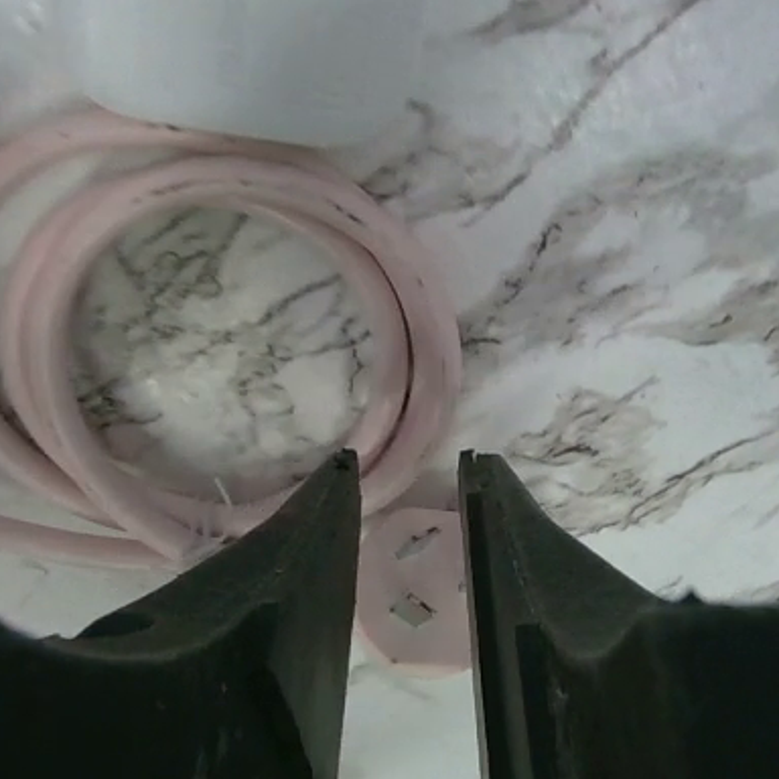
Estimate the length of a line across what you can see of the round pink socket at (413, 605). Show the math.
Physical span ≈ 3.7 cm
Edge pixels: (413, 510), (413, 674)
Apparent span = 674 - 510 = 164 px
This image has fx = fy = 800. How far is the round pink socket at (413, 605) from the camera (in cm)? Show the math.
Distance from the camera = focal length · physical span / apparent span = 800 · 3.7 / 164 = 18.0 cm
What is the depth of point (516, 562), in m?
0.093
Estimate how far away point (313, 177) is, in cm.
14.3
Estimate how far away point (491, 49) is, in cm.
13.8
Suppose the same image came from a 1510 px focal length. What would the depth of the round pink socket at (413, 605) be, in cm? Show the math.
Distance from the camera = focal length · physical span / apparent span = 1510 · 3.7 / 164 = 34.1 cm
